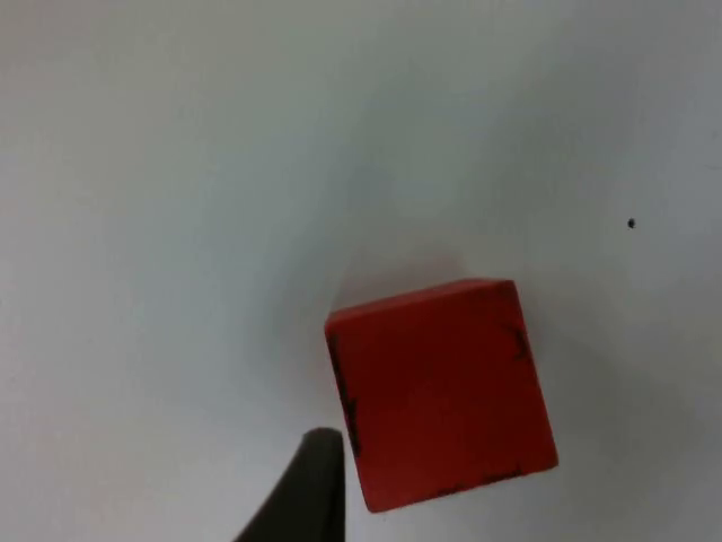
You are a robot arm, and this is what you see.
Measured from the camera, the red block at (442,393) is 163 mm away.
The z-distance from the camera to the spot at pixel (290,285) is 221 mm.
The camera is separated from the spot at pixel (234,251) by 220 mm.
The Euclidean distance from the red block at (442,393) to the spot at pixel (582,449) measures 83 mm.
The distance between the lens and the spot at pixel (582,449) is 222 mm.
The distance between the lens and the spot at pixel (492,34) is 224 mm.
The distance between the lens and the spot at pixel (606,313) is 223 mm.
